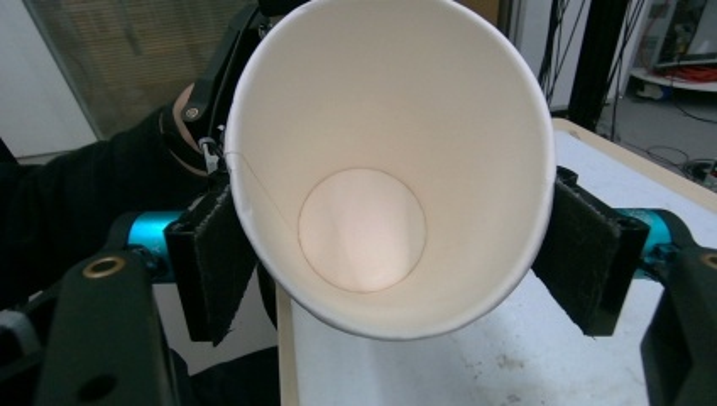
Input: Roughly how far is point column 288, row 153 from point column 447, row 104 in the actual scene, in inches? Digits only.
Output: 2.2
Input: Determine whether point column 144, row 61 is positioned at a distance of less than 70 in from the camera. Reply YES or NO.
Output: NO.
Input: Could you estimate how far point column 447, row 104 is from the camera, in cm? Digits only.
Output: 12.2
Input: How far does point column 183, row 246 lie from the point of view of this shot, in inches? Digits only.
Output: 2.9
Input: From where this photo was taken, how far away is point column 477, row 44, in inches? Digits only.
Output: 3.9
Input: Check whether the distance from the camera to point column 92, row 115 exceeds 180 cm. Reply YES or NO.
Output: YES.
